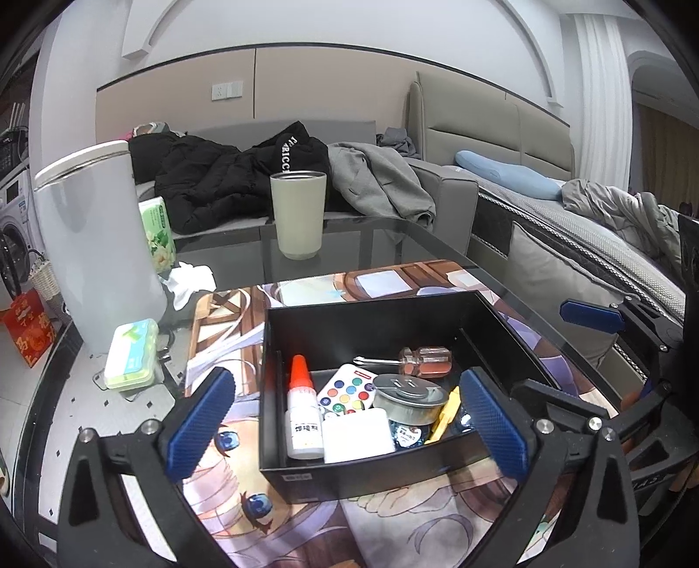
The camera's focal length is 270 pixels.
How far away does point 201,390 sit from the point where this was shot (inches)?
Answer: 3.3 inches
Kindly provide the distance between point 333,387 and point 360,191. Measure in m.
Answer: 0.755 metres
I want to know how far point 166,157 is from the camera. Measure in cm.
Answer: 73.7 centimetres
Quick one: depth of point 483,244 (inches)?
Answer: 39.9 inches
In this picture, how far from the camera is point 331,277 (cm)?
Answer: 36.6 centimetres
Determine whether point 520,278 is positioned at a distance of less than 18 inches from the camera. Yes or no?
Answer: no
